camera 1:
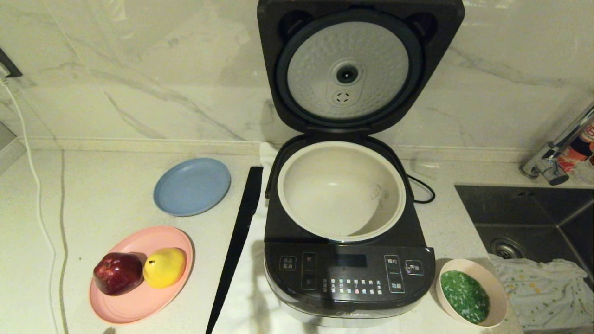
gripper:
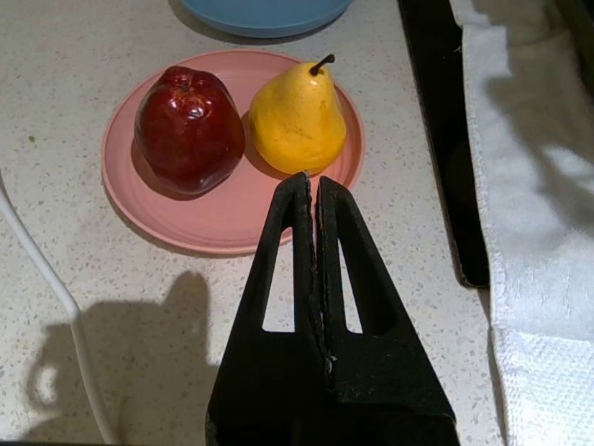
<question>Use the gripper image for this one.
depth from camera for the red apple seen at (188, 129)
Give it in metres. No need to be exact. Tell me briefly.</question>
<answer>Along the camera's viewing axis, the red apple seen at (188, 129) is 0.30 meters out.</answer>
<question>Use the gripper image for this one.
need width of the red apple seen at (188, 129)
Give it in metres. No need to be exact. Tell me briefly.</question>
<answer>The true width of the red apple seen at (188, 129) is 0.07 meters.</answer>
